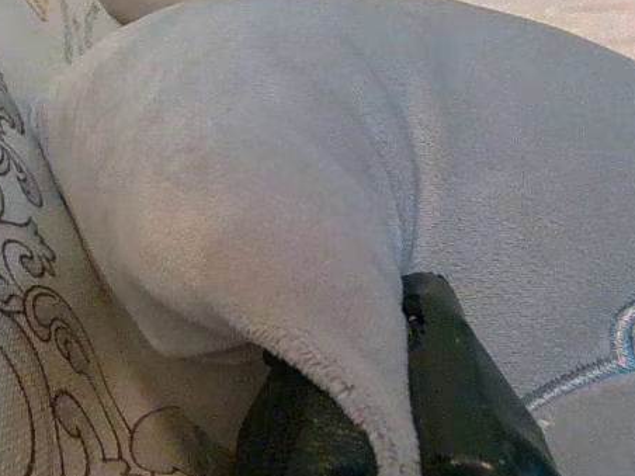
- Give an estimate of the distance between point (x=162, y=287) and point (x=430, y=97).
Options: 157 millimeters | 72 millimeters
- 72 millimeters
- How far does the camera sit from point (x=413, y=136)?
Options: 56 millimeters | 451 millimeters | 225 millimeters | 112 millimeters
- 112 millimeters
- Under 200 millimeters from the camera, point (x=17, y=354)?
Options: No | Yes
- Yes
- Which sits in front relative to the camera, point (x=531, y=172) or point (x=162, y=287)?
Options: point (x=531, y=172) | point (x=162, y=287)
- point (x=162, y=287)
